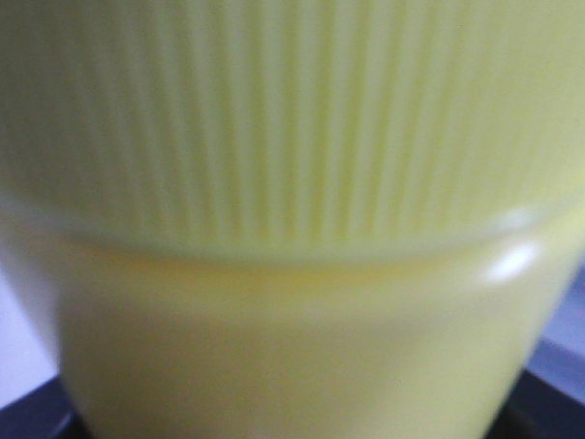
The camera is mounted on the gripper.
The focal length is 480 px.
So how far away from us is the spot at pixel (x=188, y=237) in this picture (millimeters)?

70 millimeters.

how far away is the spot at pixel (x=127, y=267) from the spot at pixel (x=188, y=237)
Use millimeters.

10 millimeters.

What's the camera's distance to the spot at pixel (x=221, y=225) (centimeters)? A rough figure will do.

7 centimeters.

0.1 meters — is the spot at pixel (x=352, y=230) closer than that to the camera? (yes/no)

Yes.

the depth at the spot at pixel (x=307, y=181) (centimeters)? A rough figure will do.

7 centimeters.

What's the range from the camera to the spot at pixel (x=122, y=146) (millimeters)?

63 millimeters.

